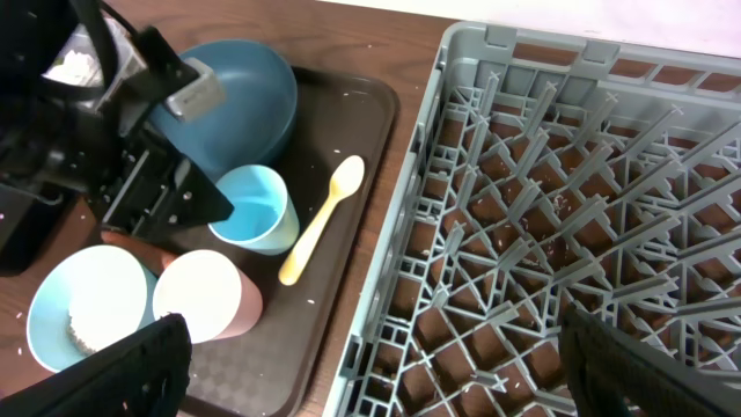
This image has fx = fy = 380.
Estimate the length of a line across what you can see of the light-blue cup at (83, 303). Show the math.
Actual span: about 12.6 cm
Edge pixels: (27, 333), (147, 270)
Span in pixels = sqrt((147 - 27)^2 + (333 - 270)^2) = 136 px
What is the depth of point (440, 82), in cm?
36.8
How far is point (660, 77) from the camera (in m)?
0.376
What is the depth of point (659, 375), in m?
0.064
